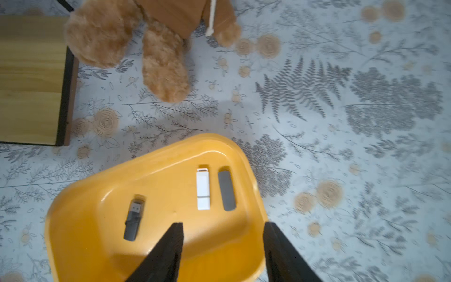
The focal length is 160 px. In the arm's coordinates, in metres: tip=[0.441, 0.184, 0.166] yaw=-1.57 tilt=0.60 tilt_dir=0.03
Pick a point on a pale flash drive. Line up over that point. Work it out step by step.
Pale flash drive: at (202, 178)
Spot straight below the gripper: (226, 191)
Offset right in the picture ≈ -0.035 m
Offset up in the picture ≈ 0.016 m
Picture right, in the arm's axes = (cos(yaw), sin(yaw)) = (cos(-1.57), sin(-1.57)) = (0.001, -1.000)
Picture up, in the arm's axes = (-sin(yaw), cos(yaw)) = (1.000, 0.001)
Move = offset right × picture right + offset up × picture up = -0.035 × (0.001, -1.000) + 0.016 × (1.000, 0.001) = (0.016, 0.035) m
New position = tip + move = (0.441, 0.184) + (0.016, 0.035) = (0.457, 0.219) m
Distance to move = √(0.016² + 0.035²) = 0.038 m
Already lined up (within 0.02 m)? 0.038 ≥ 0.02, so no
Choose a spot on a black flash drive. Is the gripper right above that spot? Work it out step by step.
Black flash drive: at (135, 210)
Spot straight below the gripper: (226, 191)
Offset right in the picture ≈ -0.135 m
Offset up in the picture ≈ -0.028 m
Picture right, in the arm's axes = (cos(yaw), sin(yaw)) = (cos(-1.57), sin(-1.57)) = (0.001, -1.000)
Picture up, in the arm's axes = (-sin(yaw), cos(yaw)) = (1.000, 0.001)
Move = offset right × picture right + offset up × picture up = -0.135 × (0.001, -1.000) + (-0.028) × (1.000, 0.001) = (-0.028, 0.135) m
New position = tip + move = (0.441, 0.184) + (-0.028, 0.135) = (0.413, 0.319) m
Distance to move = √((-0.028)² + 0.135²) = 0.138 m
Lined up (within 0.02 m)? 0.138 ≥ 0.02, so no
